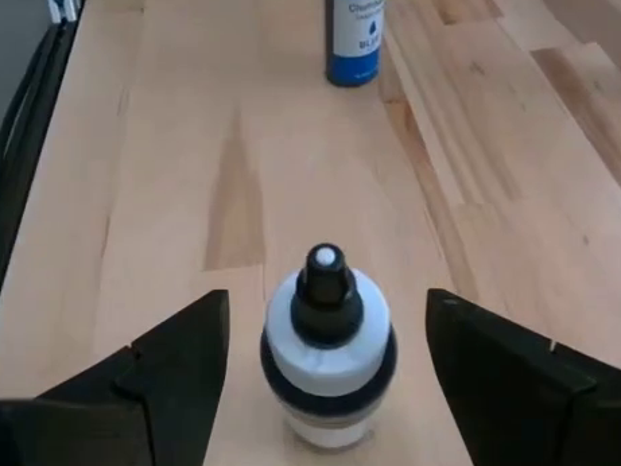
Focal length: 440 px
Question: Estimate how far the black bottle seen at (328, 341) lies from the surface at (121, 310) in the physical scene. I need it in cm.
Answer: 14.4 cm

Question: distance the surface at (575, 167) and the surface at (143, 362)
I need it in cm.
Answer: 24.3 cm

Question: Which of the surface at (365, 336) or the surface at (338, 27) is the shorter distance from the camera?
Answer: the surface at (365, 336)

Question: please estimate depth for the black bottle seen at (328, 341)
I need it in cm.
Answer: 9.2 cm

Question: I want to know how far the surface at (499, 222) is from the camera. I need it in cm.
Answer: 21.9 cm

Question: the depth at the surface at (121, 310) in cm?
Answer: 20.2 cm

Question: Out of the surface at (143, 362) and the surface at (575, 167), which is closer in?
Answer: the surface at (143, 362)

